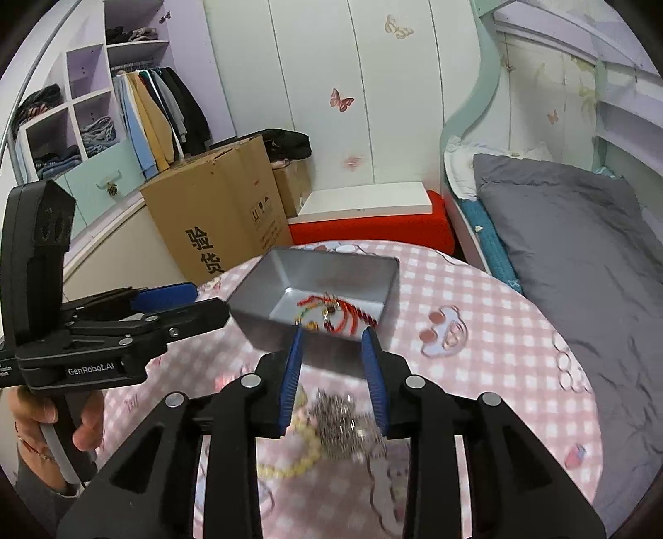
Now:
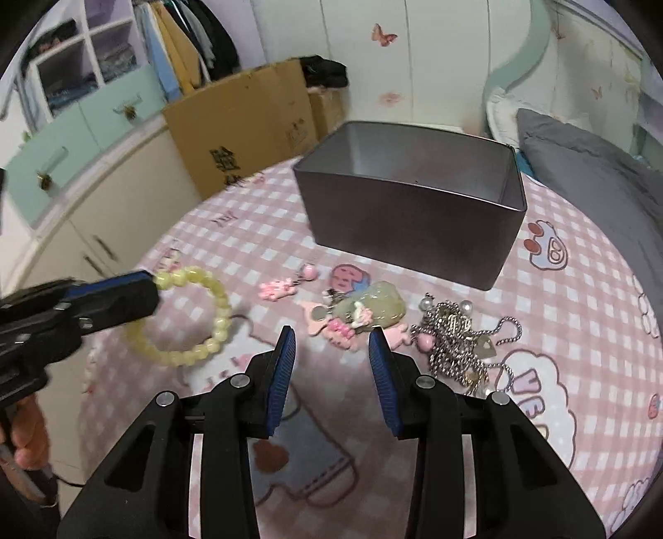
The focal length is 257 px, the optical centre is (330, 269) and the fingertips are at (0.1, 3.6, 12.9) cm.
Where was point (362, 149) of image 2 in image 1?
[286, 270]
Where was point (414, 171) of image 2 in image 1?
[329, 283]
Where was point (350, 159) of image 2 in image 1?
[278, 278]
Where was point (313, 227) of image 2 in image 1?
[247, 338]
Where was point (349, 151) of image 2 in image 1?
[276, 272]
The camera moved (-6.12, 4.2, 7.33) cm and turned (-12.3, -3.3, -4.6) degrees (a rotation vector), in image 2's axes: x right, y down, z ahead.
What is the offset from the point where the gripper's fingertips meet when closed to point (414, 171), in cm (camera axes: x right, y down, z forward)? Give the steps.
In image 1: (329, 283)
Lens distortion: too large to triangulate
Depth ≈ 20.6 cm
Right of the camera ≈ 7.4 cm
Down from the camera ≈ -8.7 cm
Offset = (right, down, depth) - fingertips = (7.4, -8.7, 20.6) - (0.1, 3.6, 12.9) = (7.3, -12.3, 7.7) cm
If I closed now, would that point be between the fingertips? no
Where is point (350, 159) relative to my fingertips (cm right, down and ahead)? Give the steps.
In image 1: (278, 278)
Lens distortion: too large to triangulate
Depth ≈ 22.1 cm
Right of the camera ≈ 1.8 cm
Down from the camera ≈ -10.2 cm
Offset = (right, down, depth) - fingertips = (1.8, -10.2, 22.1) - (0.1, 3.6, 12.9) = (1.7, -13.8, 9.2) cm
If I closed now, would that point be between the fingertips? no
